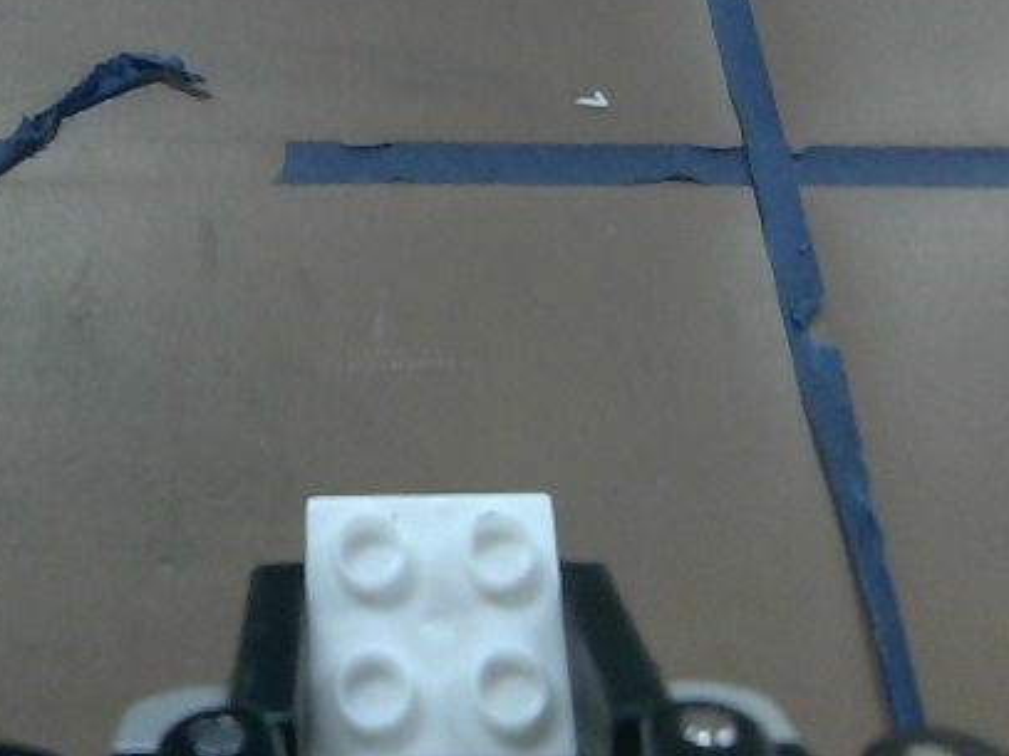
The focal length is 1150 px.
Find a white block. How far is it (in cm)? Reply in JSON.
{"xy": [435, 630], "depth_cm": 14.0}
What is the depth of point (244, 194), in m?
0.24
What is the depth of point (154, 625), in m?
0.20
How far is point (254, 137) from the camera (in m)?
0.24
